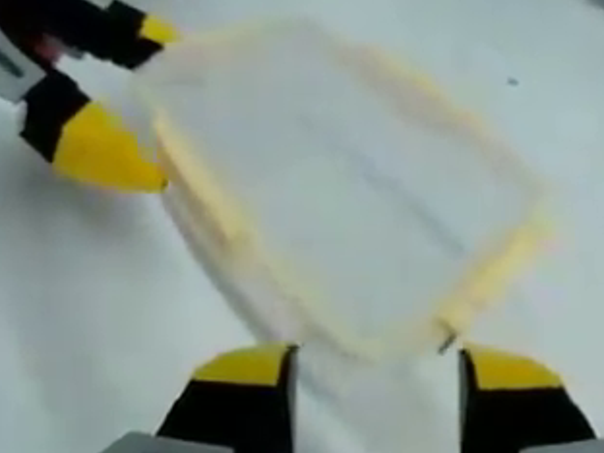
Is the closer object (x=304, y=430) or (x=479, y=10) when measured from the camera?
(x=304, y=430)

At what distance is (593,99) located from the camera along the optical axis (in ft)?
1.054

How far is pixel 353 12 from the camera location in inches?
15.50

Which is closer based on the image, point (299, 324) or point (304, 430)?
point (304, 430)

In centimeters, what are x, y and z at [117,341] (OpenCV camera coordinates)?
(-8.3, 5.3, 16.6)

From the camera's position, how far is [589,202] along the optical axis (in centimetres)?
22.9

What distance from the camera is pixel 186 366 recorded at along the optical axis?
0.532ft

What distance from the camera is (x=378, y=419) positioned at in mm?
151

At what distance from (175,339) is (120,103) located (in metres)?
0.182

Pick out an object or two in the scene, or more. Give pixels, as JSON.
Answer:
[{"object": "container", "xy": [335, 182]}, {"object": "white table", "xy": [4, 339]}, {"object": "yellow latch", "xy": [494, 266]}]

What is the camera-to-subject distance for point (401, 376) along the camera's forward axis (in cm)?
16.3

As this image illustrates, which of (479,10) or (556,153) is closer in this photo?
(556,153)

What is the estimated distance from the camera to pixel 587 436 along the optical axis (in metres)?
0.058

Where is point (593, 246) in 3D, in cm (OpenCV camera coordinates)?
(17.5, 1.8, 20.5)

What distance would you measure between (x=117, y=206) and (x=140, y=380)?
0.099 meters

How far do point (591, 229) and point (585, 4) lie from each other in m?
0.682

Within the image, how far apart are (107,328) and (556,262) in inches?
9.18

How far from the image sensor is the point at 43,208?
8.15 inches
